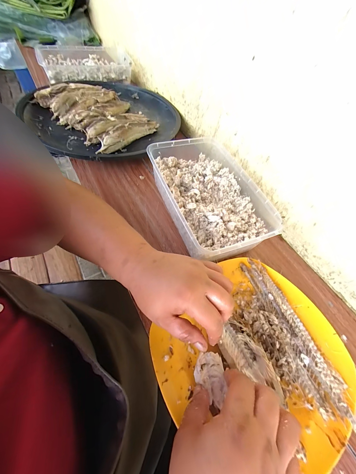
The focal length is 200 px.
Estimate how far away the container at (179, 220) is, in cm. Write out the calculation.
Endpoints: (185, 139), (242, 253)
True span: about 23.9 cm
Span in the image = sqrt((242 - 185)^2 + (253 - 139)^2) = 127 px
Distance from the camera = focal length * true span / span in the image = 200 * 23.9 / 127 = 37.6 cm
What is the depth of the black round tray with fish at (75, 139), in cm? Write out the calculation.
Endpoints: (15, 114), (180, 115)
True span: about 42.5 cm
Span in the image = sqrt((180 - 15)^2 + (115 - 114)^2) = 165 px
Distance from the camera = focal length * true span / span in the image = 200 * 42.5 / 165 = 51.5 cm
